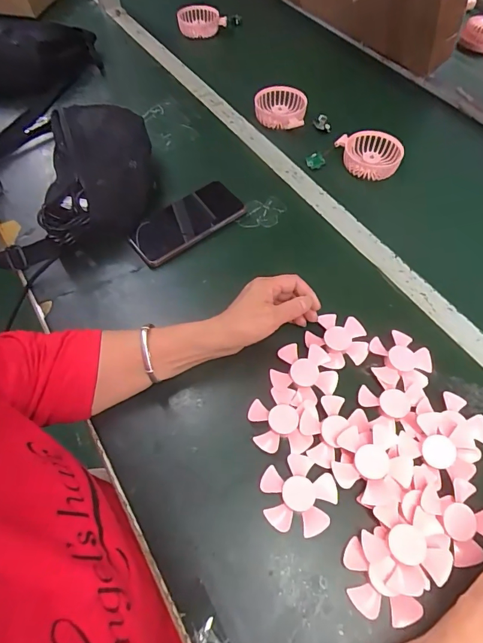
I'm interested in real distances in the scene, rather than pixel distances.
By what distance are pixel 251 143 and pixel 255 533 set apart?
567 millimetres

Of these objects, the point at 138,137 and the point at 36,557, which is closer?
the point at 36,557

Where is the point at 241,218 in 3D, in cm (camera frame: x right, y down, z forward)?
(0.0, -14.8, 59.2)

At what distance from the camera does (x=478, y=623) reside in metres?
0.297

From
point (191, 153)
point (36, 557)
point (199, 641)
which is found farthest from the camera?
point (191, 153)

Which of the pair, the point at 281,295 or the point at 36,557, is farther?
the point at 281,295

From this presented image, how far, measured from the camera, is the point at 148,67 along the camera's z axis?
791 mm

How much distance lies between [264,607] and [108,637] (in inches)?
5.79

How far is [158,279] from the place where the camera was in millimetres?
543

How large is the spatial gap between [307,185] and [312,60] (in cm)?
40.3

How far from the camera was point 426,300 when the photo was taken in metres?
0.514

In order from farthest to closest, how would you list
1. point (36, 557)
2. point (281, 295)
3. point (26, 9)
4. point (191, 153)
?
point (26, 9) > point (191, 153) > point (281, 295) > point (36, 557)

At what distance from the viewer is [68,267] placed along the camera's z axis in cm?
55.0

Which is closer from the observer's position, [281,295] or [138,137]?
[281,295]

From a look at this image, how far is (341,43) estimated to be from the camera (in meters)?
0.849

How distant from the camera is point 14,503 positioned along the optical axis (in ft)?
0.879

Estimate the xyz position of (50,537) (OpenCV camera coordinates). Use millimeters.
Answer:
(-129, 146, 277)

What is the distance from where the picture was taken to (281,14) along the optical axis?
2.959 feet

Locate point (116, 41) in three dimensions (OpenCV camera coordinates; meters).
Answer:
(-0.254, -0.569, 0.835)

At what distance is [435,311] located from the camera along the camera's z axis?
19.82 inches

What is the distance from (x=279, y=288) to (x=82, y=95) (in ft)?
1.862

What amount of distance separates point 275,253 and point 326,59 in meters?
0.543

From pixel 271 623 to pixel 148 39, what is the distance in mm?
977
